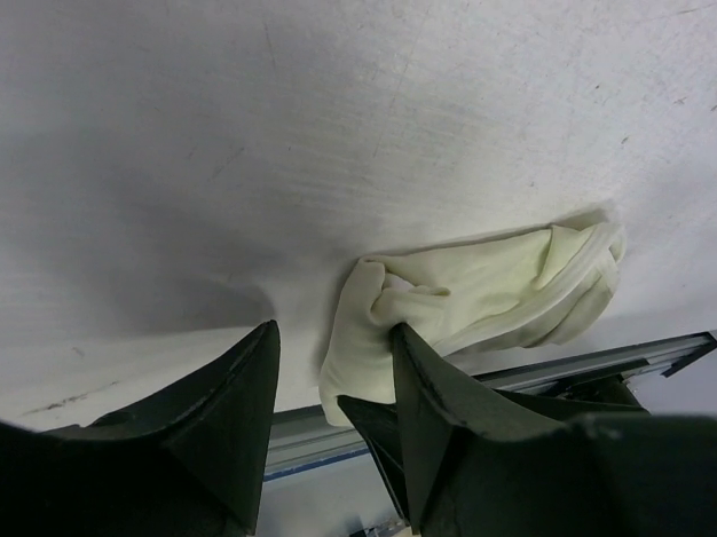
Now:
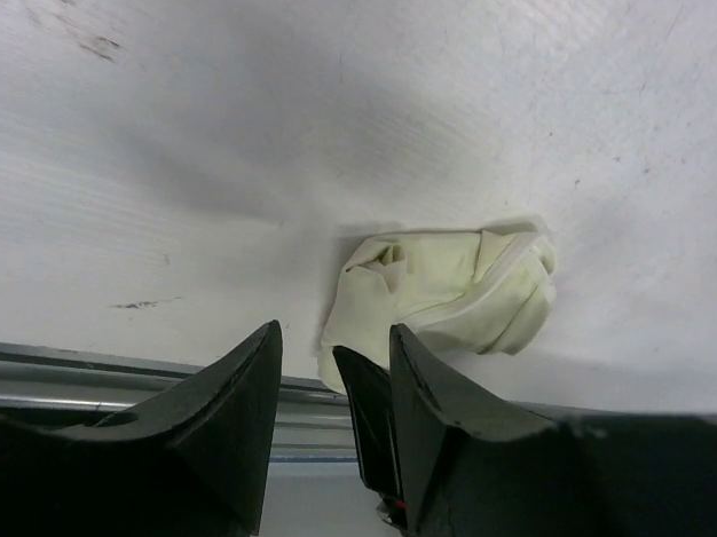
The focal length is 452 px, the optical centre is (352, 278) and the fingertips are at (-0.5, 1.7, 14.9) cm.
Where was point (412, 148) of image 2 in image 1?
[401, 145]
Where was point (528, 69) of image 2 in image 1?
[572, 0]
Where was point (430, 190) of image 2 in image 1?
[433, 193]
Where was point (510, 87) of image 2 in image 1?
[544, 31]
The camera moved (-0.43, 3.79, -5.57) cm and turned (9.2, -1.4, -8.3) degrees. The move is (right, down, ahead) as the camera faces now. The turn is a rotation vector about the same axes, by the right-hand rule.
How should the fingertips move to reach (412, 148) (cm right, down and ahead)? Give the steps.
Match in image 1: (401, 145)
Lens distortion: small
Corrected for the turn = (401, 145) rotated by (-9.2, 1.4, 8.3) degrees = (423, 229)
Disparity in y = 229 - 148 = 81 px
Pixels from centre = 229 - 278 = -49 px
Depth = (focal length * move down - pixels from centre * move ahead) / disparity = (452 * 3.79 - (-49) * (-5.57)) / 81 = (1713.08 - 272.93) / 81 = 1440.15 / 81 = 17.8 cm
Right of the camera = (x - centre x) * depth / focal length = (412 - 352) * 17.8 / 452 = 2.4 cm
Down from the camera = (y - centre y) * depth / focal length = (148 - 278) * 17.8 / 452 = -5.1 cm
From the fingertips = (right, down, depth) - fingertips = (2.4, -5.1, 17.8) - (-0.5, 1.7, 14.9) = (2.9, -6.8, 2.9) cm
If I closed now, would that point be between the fingertips? no
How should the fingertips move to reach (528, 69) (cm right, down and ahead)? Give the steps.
Match in image 1: (572, 0)
Lens distortion: small
Corrected for the turn = (572, 0) rotated by (-9.2, 1.4, 8.3) degrees = (599, 121)
Disparity in x = 599 - 528 = 71 px
Pixels from centre = 599 - 352 = 247 px
Depth = (focal length * move right - pixels from centre * move ahead) / disparity = (452 * (-0.43) - 247 * (-5.57)) / 71 = (-194.36 - (-1375.79)) / 71 = 1181.43 / 71 = 16.6 cm
Right of the camera = (x - centre x) * depth / focal length = (528 - 352) * 16.6 / 452 = 6.5 cm
Down from the camera = (y - centre y) * depth / focal length = (69 - 278) * 16.6 / 452 = -7.7 cm
From the fingertips = (right, down, depth) - fingertips = (6.5, -7.7, 16.6) - (-0.5, 1.7, 14.9) = (7.0, -9.4, 1.7) cm
If I closed now, would that point be between the fingertips? no
